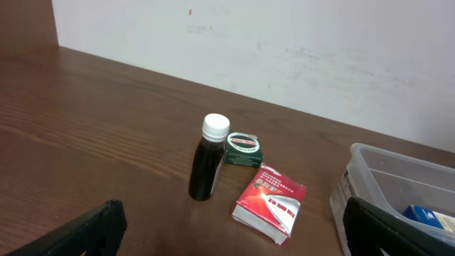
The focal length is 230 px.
The along-axis distance from the fingertips to the bottle works out to 15 cm.
The red box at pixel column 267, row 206 lies ahead of the gripper tips, along the gripper axis, by 13 cm.
Ignoring sideways offset, the container at pixel column 395, row 180 is ahead of the fingertips along the gripper's axis by 19 cm.
The arm's lateral step to align the jaws with the red box is 5 cm right.
The bottle is positioned to the gripper's left.
